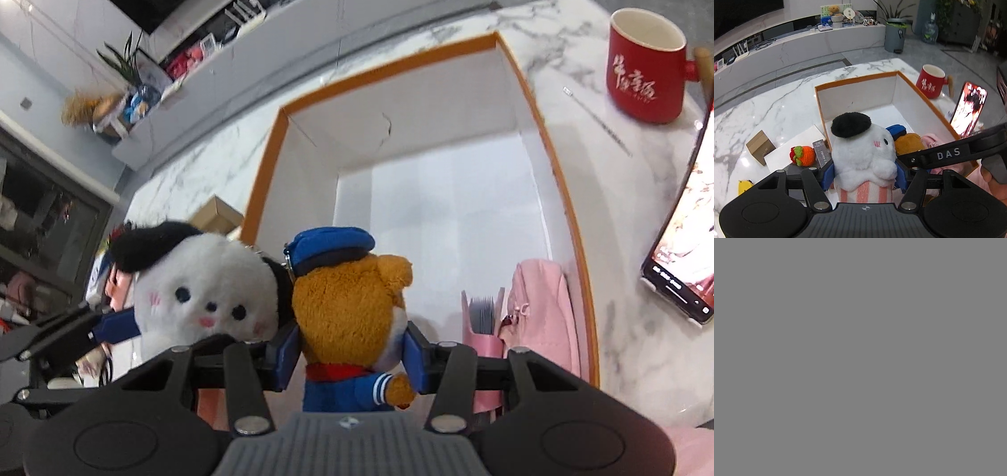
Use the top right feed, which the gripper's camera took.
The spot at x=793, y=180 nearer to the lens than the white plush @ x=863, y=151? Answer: Yes.
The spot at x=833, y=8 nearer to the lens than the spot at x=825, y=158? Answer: No.
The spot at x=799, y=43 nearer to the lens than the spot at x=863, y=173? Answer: No.
